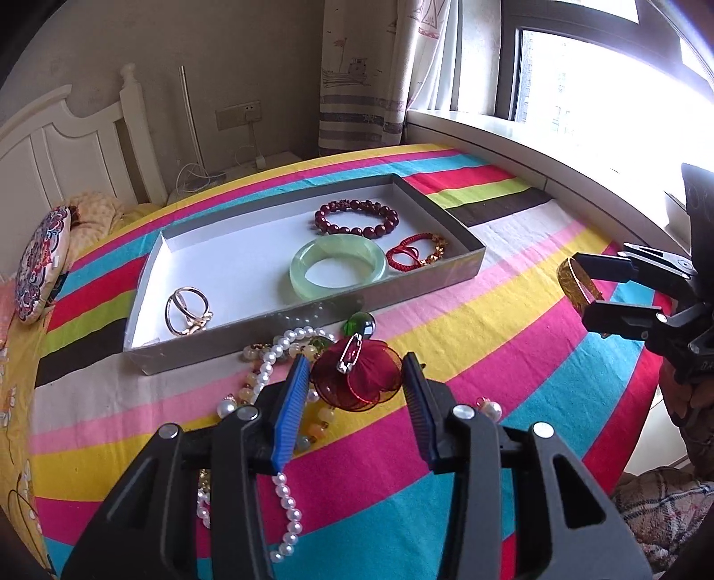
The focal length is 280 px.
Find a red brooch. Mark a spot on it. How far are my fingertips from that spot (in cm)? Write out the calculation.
Where the fingertips would meet: pixel (355, 365), depth ≈ 13.1 cm
Red brooch: pixel (357, 379), depth ≈ 11.0 cm
Forward = object depth − fingertip depth = 11.0 − 13.1 = -2.1 cm
Right of the fingertips ≈ 0.1 cm
Down from the fingertips ≈ 0.1 cm
Straight-line distance = √(forward² + right² + down²) = √((-2.1)² + 0.1² + 0.1²) = 2.1 cm
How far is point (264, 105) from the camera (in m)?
0.824
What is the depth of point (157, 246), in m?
0.233
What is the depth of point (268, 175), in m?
0.413
